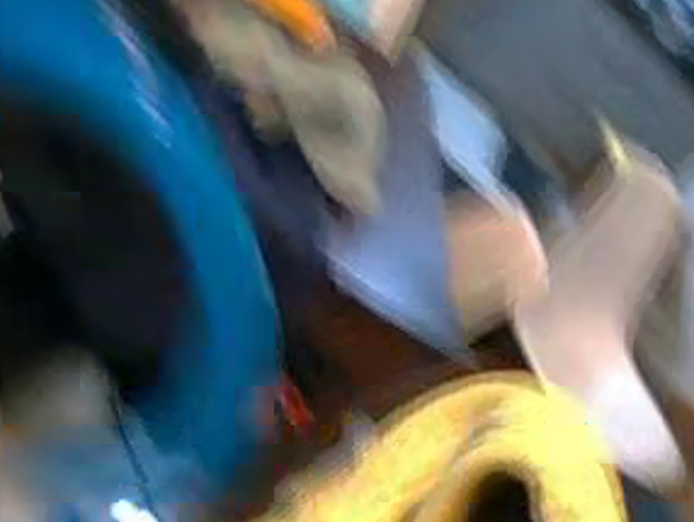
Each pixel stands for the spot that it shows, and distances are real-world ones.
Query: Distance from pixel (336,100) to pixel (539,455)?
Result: 0.776 meters
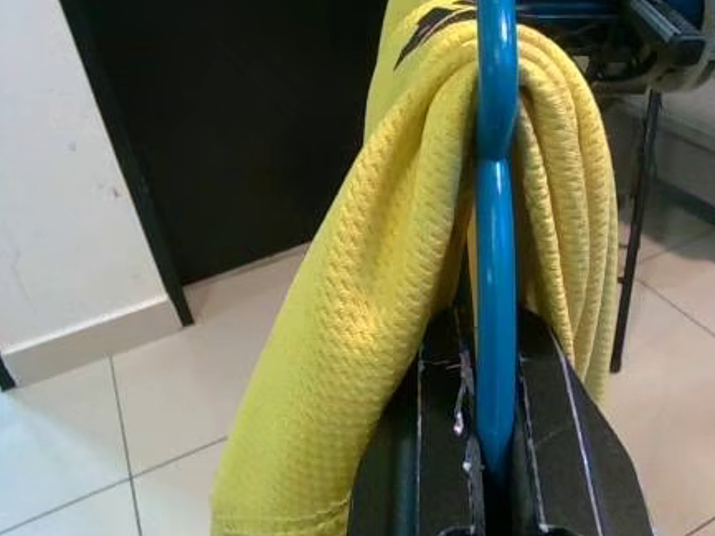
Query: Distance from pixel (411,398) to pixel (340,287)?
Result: 0.015 meters
